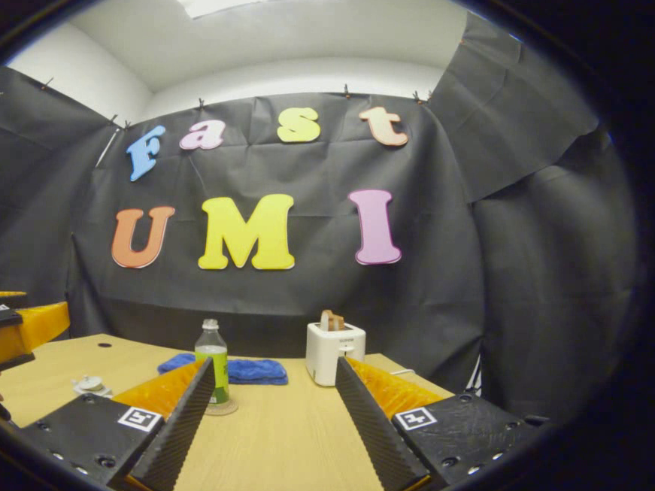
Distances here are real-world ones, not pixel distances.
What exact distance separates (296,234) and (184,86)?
2968 millimetres

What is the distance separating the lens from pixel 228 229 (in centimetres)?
84.4

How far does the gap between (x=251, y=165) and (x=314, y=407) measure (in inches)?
39.70

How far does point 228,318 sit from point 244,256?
260 millimetres

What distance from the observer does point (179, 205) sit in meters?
0.88

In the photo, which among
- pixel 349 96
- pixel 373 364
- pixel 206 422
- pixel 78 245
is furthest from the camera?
pixel 349 96

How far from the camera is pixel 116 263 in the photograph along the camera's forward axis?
76.6 cm

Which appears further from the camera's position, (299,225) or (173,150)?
(173,150)

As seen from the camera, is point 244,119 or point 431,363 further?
point 244,119

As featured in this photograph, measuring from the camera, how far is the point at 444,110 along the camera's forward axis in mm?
981

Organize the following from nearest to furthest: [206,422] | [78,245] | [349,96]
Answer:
[206,422] < [78,245] < [349,96]

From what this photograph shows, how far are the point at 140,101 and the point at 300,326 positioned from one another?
11.152ft

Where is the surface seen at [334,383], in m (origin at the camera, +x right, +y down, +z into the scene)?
(0.035, 0.374, 0.497)

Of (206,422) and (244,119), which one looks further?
(244,119)

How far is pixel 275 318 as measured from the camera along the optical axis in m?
0.75

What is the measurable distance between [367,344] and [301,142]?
986 millimetres

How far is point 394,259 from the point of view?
0.80 metres

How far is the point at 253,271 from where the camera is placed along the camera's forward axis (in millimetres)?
802

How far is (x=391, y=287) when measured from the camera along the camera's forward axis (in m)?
0.79

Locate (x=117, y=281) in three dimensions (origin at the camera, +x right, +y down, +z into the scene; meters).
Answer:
(-0.897, 0.172, 0.738)

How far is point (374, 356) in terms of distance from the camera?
2.452 feet

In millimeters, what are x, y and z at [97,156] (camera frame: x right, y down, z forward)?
(-1456, -725, 925)

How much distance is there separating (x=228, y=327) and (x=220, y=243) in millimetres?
352
